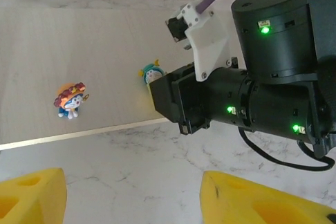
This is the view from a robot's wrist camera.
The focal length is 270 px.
the red-orange-topped figurine near column 71, row 101 L/R of the gripper: left
forward gap from the jaw tips along the gripper's pointing direction to the red-orange-topped figurine near column 71, row 101 (inches): 7
